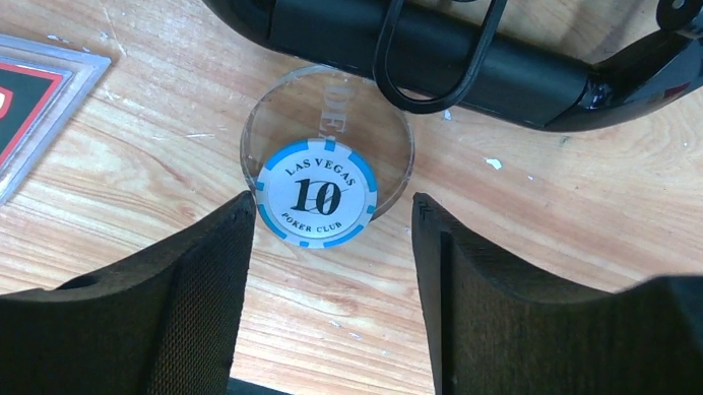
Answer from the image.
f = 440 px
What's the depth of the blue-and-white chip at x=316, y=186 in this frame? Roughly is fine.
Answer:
approx. 14cm
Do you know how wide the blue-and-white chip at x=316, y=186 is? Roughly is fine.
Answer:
approx. 4cm
